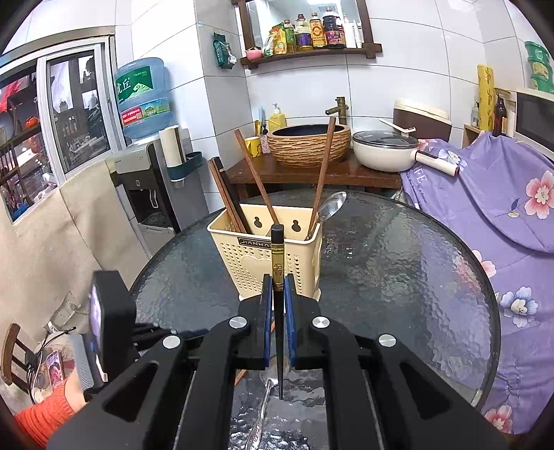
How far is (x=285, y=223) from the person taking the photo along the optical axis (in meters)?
0.30

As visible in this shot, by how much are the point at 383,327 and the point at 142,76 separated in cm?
113.6

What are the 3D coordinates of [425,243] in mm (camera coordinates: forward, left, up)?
(400, -332, -42)

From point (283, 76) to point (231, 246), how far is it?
1.13 meters

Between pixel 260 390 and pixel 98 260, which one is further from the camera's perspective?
pixel 98 260

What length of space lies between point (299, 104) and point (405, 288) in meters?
1.09

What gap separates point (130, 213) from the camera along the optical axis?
991mm

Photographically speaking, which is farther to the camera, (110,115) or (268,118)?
(268,118)

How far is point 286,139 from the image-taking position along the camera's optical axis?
0.80 metres

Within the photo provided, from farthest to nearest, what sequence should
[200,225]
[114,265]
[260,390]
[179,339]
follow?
[114,265] > [200,225] > [260,390] > [179,339]

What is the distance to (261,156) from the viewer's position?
1.14m

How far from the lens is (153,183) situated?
82.2cm

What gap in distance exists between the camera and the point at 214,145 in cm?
94.4

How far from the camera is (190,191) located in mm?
1017

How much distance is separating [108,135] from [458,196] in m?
1.57

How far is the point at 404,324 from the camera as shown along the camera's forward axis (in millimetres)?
265

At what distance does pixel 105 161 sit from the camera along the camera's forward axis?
2.636ft

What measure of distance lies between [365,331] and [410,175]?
0.65m

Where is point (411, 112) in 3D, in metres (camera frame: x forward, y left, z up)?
(0.704, -0.579, 0.482)

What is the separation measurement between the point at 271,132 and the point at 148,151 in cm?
56.3

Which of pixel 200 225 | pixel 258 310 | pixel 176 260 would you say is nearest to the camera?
pixel 258 310

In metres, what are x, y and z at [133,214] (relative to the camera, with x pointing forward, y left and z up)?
(1.008, 0.796, 0.058)
